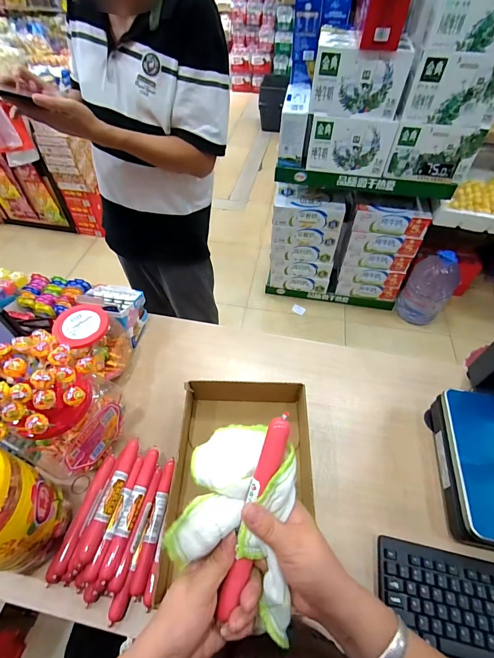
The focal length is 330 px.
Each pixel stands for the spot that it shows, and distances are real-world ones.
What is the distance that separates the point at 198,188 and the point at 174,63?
30.7 centimetres

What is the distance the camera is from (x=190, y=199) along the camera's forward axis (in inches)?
38.55

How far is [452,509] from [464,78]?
1415mm

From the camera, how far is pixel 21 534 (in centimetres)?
44.7

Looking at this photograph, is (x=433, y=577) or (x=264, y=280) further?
(x=264, y=280)

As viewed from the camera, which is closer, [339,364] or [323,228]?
[339,364]

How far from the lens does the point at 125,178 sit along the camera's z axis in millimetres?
887

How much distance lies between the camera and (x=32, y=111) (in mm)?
656

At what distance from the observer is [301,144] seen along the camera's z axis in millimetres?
1445

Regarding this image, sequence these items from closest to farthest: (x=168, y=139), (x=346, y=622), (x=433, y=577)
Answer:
(x=346, y=622), (x=433, y=577), (x=168, y=139)

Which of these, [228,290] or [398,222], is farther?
[228,290]

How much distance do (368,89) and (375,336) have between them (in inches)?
52.46

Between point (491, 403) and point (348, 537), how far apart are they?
38.6 centimetres

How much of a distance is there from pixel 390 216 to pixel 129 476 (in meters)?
1.582

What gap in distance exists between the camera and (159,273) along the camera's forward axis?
1150mm

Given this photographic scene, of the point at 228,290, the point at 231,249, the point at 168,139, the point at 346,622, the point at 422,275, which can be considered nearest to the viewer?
the point at 346,622

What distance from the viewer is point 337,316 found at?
1.999 m

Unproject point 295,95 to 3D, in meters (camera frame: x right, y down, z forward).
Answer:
(0.218, -1.059, 1.497)

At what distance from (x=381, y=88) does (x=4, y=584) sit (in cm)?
173.1

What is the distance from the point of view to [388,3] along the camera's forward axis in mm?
1055

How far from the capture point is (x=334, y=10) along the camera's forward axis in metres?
1.359

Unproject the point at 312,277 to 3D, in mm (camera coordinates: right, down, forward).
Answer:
(388, -306, 1954)

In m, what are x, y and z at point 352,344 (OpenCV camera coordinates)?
(0.687, 0.098, 2.150)
